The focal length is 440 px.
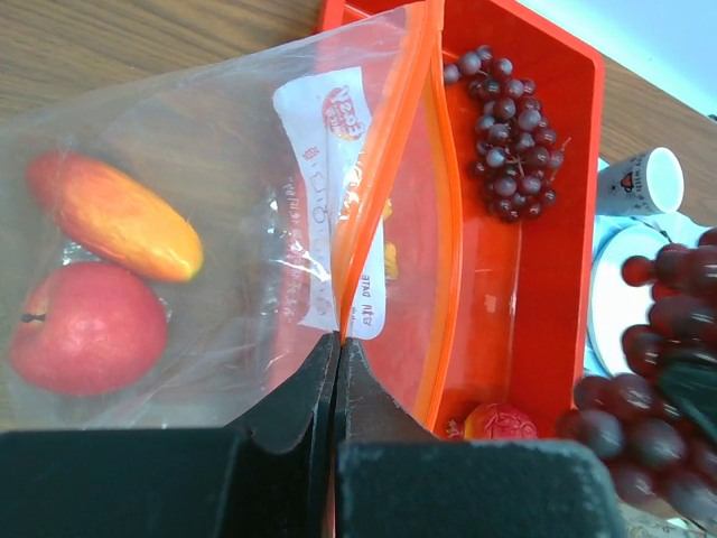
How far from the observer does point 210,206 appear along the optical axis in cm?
31.8

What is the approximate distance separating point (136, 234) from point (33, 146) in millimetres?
96

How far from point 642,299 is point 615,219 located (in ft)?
0.368

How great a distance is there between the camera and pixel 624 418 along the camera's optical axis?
19.7 centimetres

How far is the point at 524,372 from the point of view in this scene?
44.3 cm

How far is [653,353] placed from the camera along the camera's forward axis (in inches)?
7.76

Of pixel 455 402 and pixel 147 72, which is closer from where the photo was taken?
pixel 147 72

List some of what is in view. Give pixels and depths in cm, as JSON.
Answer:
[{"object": "zipper", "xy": [375, 191], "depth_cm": 13.8}, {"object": "round red fruit", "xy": [84, 328], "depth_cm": 23.4}, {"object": "mango", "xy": [112, 215], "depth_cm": 26.1}, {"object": "zip-top bag", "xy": [213, 146], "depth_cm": 32.6}]

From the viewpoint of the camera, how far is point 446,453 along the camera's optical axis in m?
0.033

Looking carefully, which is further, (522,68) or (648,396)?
(522,68)

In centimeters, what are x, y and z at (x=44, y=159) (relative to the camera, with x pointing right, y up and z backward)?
(-20.8, 7.3, -28.0)

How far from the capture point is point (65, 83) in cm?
28.8

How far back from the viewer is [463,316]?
43.2 cm

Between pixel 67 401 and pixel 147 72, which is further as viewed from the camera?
pixel 147 72

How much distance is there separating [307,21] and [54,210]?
0.811ft

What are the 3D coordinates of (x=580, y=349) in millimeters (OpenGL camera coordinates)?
(199, -71, -402)

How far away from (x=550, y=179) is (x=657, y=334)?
269 mm

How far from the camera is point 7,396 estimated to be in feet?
0.885
